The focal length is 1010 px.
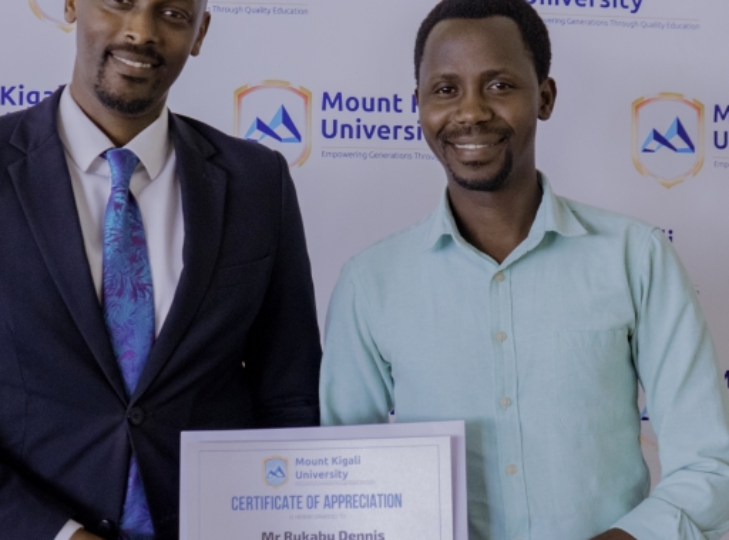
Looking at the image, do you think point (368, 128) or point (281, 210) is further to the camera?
point (368, 128)

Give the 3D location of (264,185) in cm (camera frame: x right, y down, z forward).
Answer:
(-17, -14, 169)

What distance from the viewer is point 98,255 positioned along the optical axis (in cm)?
151

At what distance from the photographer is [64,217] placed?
1.47 m

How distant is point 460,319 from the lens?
1.53 meters

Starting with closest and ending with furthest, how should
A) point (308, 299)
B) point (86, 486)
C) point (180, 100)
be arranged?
1. point (86, 486)
2. point (308, 299)
3. point (180, 100)

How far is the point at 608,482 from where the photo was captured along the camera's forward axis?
4.88ft

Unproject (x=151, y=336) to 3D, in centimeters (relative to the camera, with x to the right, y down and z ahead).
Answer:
(-32, 10, 149)

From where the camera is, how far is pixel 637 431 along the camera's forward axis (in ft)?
5.16

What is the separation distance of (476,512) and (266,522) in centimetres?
31

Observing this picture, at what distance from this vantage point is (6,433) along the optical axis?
1.47 m

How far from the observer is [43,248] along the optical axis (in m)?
1.45

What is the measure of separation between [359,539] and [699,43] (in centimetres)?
183

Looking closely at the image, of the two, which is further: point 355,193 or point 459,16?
point 355,193

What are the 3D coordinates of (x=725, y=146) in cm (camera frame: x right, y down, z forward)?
(94, -32, 270)

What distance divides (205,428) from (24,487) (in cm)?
28

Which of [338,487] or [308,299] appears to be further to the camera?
[308,299]

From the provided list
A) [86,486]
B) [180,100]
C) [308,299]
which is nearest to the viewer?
[86,486]

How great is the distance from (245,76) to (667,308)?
4.63 feet

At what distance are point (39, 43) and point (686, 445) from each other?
73.2 inches

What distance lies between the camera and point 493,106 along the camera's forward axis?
1.53 metres

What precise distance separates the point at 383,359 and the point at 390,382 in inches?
2.0

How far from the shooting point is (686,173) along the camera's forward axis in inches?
105
